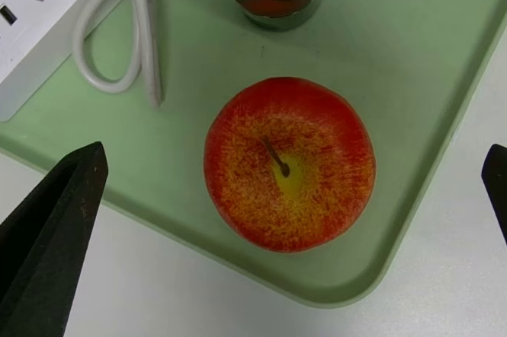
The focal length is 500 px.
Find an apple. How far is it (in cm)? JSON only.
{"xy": [288, 144], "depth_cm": 20.4}
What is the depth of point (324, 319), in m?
0.27
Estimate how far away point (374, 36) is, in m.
0.26
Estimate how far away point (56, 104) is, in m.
0.29
